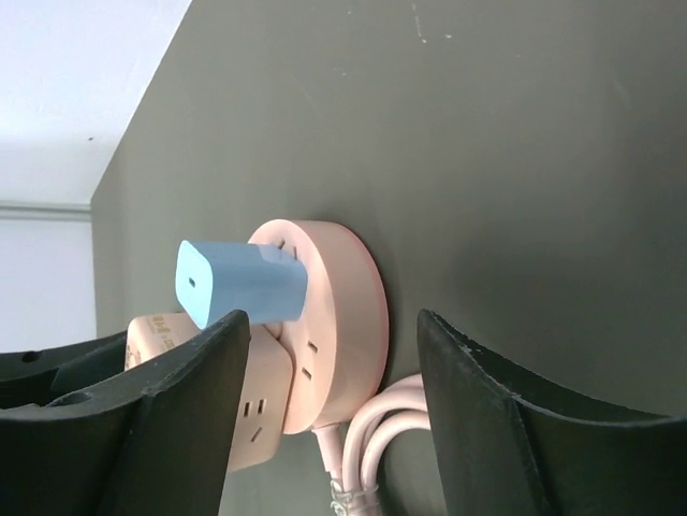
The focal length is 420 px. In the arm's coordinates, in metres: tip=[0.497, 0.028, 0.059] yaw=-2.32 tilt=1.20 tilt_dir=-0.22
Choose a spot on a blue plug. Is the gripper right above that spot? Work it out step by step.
Blue plug: pixel (243, 282)
Where the gripper would land: (412, 314)
Offset right in the picture ≈ -0.033 m
Offset up in the picture ≈ 0.013 m
Picture right, in the arm's axes = (cos(yaw), sin(yaw)) = (cos(-2.32), sin(-2.32)) = (-0.681, -0.732)
Picture up, in the arm's axes = (-sin(yaw), cos(yaw)) = (0.732, -0.681)
Move = offset right * picture right + offset up * picture up = -0.033 * (-0.681, -0.732) + 0.013 * (0.732, -0.681) = (0.032, 0.015) m
Goal = tip + move = (0.497, 0.028) + (0.032, 0.015) = (0.529, 0.043) m
Length of the move = sqrt(0.032^2 + 0.015^2) = 0.035 m
Lined up (within 0.02 m)? 0.035 >= 0.02, so no
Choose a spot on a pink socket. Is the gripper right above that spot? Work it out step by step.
Pink socket: pixel (345, 269)
Where the gripper would land: (412, 314)
Offset right in the picture ≈ -0.016 m
Offset up in the picture ≈ 0.019 m
Picture right, in the arm's axes = (cos(yaw), sin(yaw)) = (cos(-2.32), sin(-2.32)) = (-0.681, -0.732)
Picture up, in the arm's axes = (-sin(yaw), cos(yaw)) = (0.732, -0.681)
Move = offset right * picture right + offset up * picture up = -0.016 * (-0.681, -0.732) + 0.019 * (0.732, -0.681) = (0.025, -0.001) m
Goal = tip + move = (0.497, 0.028) + (0.025, -0.001) = (0.522, 0.027) m
Length of the move = sqrt(0.025^2 + (-0.001)^2) = 0.025 m
Lined up (within 0.02 m)? 0.025 >= 0.02, so no
